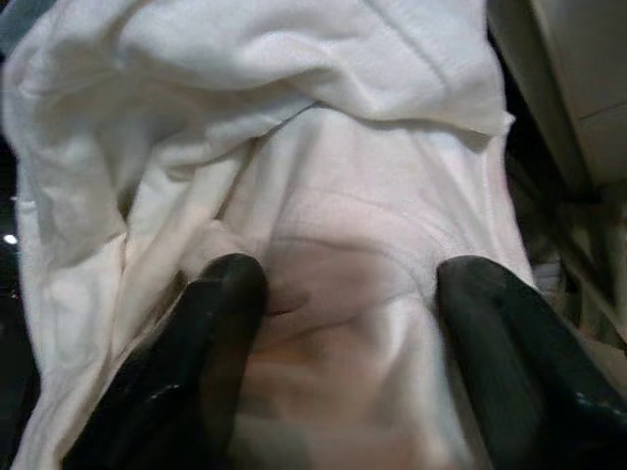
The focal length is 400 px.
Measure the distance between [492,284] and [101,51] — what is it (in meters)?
0.097

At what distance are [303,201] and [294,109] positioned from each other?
0.027m

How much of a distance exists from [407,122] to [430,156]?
0.013 m

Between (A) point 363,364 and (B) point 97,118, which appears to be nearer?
(A) point 363,364

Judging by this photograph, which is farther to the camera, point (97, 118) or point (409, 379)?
point (97, 118)

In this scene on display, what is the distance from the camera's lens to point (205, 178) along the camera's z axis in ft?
0.417

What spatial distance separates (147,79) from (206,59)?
0.021 metres

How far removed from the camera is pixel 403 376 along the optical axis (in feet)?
0.259

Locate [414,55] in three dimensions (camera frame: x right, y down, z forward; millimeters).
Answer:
(26, -48, 107)

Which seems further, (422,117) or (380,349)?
(422,117)

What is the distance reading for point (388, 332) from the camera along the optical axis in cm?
8.4

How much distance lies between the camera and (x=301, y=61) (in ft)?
0.310

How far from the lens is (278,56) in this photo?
0.301 ft

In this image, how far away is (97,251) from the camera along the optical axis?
14.1cm

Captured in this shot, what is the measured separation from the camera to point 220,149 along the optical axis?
12.0 cm

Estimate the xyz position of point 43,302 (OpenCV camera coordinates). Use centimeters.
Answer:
(-10.0, 2.5, 14.5)

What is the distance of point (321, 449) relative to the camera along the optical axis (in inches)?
2.90

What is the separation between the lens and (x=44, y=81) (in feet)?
0.312

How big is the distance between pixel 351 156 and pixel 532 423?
72 mm

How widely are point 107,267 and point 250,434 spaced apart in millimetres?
91

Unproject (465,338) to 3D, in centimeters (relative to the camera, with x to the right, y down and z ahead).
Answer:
(3.0, 2.1, 8.1)
